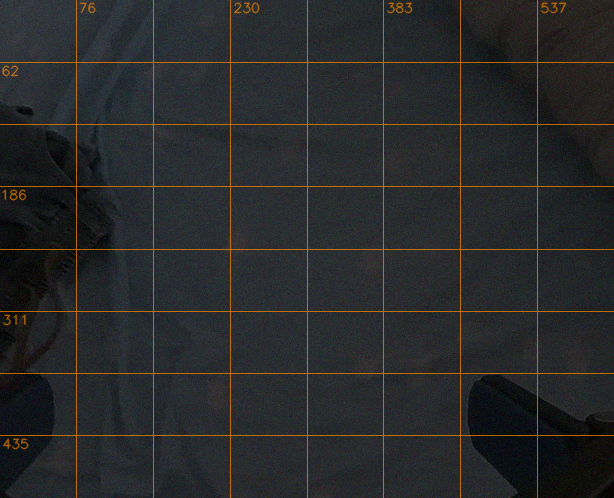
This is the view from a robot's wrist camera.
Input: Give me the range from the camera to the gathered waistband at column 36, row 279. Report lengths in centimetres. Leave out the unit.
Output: 55.7
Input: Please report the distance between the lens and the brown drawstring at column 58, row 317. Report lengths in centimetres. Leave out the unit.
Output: 53.9
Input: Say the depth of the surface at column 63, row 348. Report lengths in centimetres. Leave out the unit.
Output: 52.9
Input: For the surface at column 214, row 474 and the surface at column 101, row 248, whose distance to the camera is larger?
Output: surface at column 101, row 248
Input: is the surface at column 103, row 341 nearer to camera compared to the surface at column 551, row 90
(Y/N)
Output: Y
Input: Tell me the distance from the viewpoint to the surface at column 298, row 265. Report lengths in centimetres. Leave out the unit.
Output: 58.1
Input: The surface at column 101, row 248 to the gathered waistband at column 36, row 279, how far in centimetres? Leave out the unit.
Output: 7.0
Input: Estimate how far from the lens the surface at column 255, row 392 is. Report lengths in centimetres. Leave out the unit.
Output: 51.0
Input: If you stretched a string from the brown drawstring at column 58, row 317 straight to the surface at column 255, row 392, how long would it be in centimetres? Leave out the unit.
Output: 18.7
